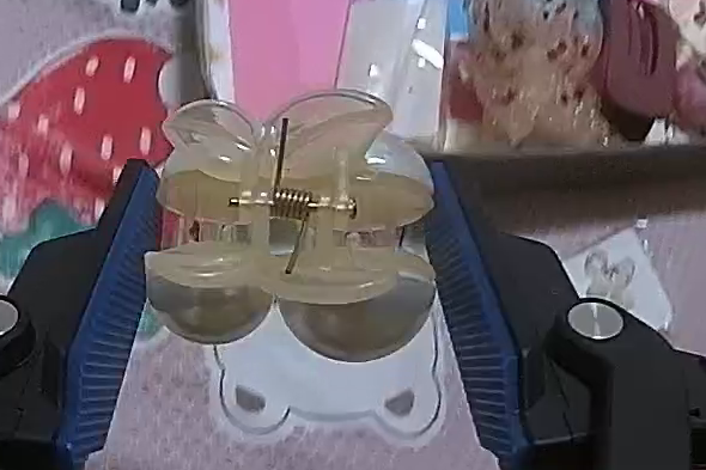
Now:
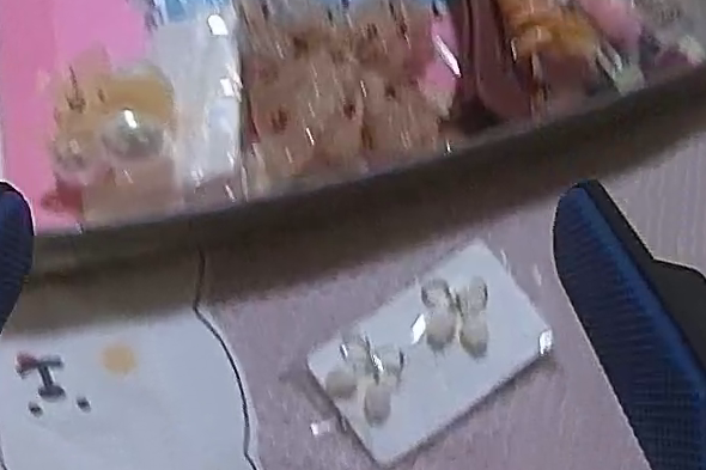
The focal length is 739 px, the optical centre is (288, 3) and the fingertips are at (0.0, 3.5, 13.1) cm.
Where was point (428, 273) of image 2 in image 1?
[592, 246]
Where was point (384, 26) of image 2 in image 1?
[570, 44]
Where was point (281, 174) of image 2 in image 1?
[507, 140]
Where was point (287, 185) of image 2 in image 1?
[509, 150]
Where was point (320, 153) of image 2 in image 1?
[536, 130]
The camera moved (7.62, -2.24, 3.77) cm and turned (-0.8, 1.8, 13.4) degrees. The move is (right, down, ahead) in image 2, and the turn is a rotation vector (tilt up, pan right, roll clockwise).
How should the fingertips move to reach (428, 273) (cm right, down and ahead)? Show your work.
Same point in image 1: (592, 246)
Lens distortion: too large to triangulate
Depth by eye ~ 20.4 cm
Right of the camera ~ 4.1 cm
Down from the camera ~ 7.9 cm
From the fingertips = (right, down, depth) - fingertips = (4.1, 7.9, 20.4) - (0.0, 3.5, 13.1) = (4.1, 4.4, 7.3) cm
Between the fingers? no
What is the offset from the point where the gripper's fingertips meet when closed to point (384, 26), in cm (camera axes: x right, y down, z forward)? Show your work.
Same point in image 1: (570, 44)
Lens distortion: too large to triangulate
Depth by eye ~ 25.6 cm
Right of the camera = (x - centre x) * depth / focal length = (384 - 288) * 25.6 / 739 = 3.3 cm
Down from the camera = (y - centre y) * depth / focal length = (26 - 3) * 25.6 / 739 = 0.8 cm
From the fingertips = (right, down, depth) - fingertips = (3.3, 0.8, 25.6) - (0.0, 3.5, 13.1) = (3.3, -2.7, 12.5) cm
Between the fingers? no
